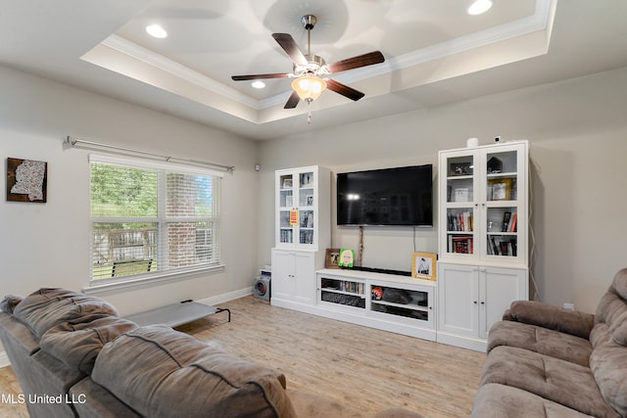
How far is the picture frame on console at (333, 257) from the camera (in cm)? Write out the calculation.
Opposite edges: (332, 248), (332, 268)
True size ~ 29.7 cm
Apparent size = 268 - 248 = 20 px
Focal length ~ 300 px
Distance from the camera = focal length * true size / apparent size = 300 * 29.7 / 20 = 445.5 cm
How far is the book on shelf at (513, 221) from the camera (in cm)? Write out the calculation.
Opposite edges: (515, 212), (513, 232)
True size ~ 20.7 cm
Apparent size = sqrt((515 - 513)**2 + (232 - 212)**2) = 20 px
Distance from the camera = focal length * true size / apparent size = 300 * 20.7 / 20 = 310.5 cm
